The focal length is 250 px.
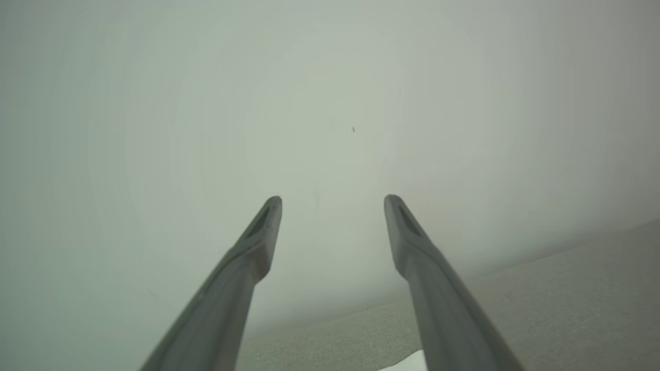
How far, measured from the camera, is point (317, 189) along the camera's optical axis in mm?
428

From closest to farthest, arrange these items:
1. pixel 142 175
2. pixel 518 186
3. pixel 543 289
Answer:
pixel 543 289 → pixel 142 175 → pixel 518 186

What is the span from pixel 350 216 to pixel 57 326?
58.8 cm

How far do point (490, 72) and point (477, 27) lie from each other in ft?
0.25

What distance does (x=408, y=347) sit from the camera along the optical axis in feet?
0.97

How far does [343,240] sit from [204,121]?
303mm

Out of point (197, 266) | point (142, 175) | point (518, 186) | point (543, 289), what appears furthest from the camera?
point (518, 186)

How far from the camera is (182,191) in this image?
398mm

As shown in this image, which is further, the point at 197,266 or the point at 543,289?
the point at 197,266

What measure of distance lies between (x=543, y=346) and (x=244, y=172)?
17.75 inches

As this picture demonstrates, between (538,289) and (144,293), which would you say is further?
(144,293)

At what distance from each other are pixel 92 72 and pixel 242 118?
0.22 meters

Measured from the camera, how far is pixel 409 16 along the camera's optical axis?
375mm

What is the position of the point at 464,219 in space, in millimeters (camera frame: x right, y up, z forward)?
(265, -47, 490)

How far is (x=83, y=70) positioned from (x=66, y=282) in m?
0.36

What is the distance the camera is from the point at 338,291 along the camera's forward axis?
1.628 ft

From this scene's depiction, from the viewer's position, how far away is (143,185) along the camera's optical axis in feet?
1.27

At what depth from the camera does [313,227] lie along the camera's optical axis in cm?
44.7

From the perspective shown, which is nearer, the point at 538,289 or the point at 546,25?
the point at 538,289

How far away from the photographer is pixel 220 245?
432 millimetres

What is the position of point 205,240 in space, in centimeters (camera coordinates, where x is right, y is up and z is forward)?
(-21.5, -7.7, 42.6)

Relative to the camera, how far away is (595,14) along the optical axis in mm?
411

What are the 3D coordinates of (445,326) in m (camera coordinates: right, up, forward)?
(0.029, -0.033, 0.062)
